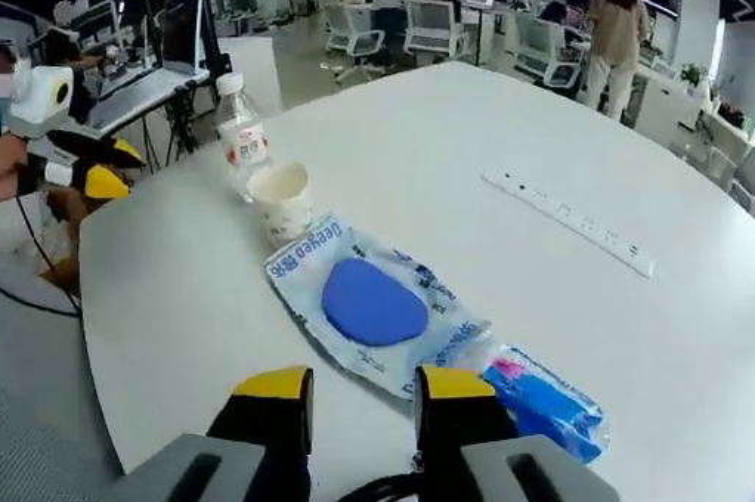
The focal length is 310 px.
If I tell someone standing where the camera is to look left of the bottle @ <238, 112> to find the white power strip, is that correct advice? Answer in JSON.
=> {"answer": "no"}
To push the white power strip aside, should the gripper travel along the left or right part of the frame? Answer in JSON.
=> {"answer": "right"}
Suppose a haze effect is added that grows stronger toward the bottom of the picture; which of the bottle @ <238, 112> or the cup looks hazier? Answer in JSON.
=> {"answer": "the cup"}
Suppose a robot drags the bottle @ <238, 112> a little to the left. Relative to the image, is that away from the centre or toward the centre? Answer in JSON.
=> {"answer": "away from the centre"}
